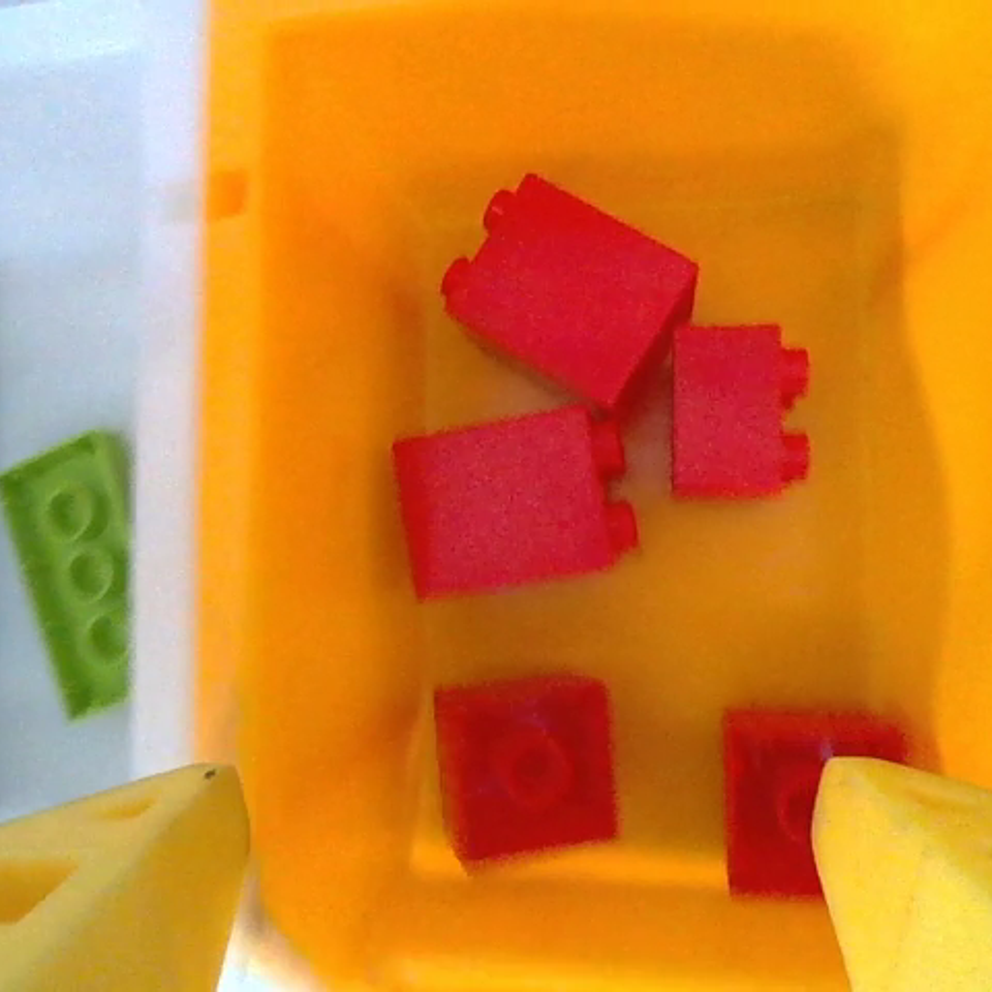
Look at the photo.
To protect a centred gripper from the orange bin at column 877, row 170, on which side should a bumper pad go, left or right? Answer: right
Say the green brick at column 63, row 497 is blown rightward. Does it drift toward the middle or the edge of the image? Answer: the middle
